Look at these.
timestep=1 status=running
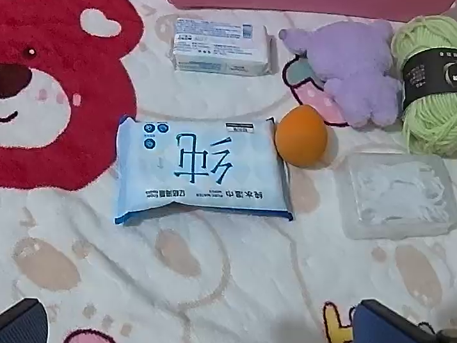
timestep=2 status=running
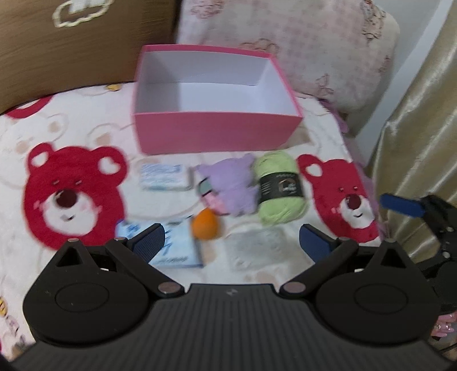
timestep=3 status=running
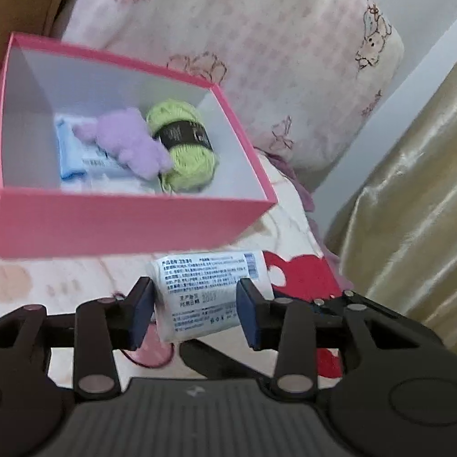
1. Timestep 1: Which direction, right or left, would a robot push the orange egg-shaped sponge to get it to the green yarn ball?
Right
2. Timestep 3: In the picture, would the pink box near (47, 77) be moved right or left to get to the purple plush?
Right
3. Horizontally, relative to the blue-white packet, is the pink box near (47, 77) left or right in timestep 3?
Left
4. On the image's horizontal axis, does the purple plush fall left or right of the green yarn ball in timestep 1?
Left
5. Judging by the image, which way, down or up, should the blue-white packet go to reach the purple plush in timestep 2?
Up
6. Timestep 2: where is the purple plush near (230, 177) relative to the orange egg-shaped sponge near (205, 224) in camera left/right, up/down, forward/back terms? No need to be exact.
Right 41 millimeters; up 76 millimeters; forward 40 millimeters
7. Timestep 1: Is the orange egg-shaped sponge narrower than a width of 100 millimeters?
Yes
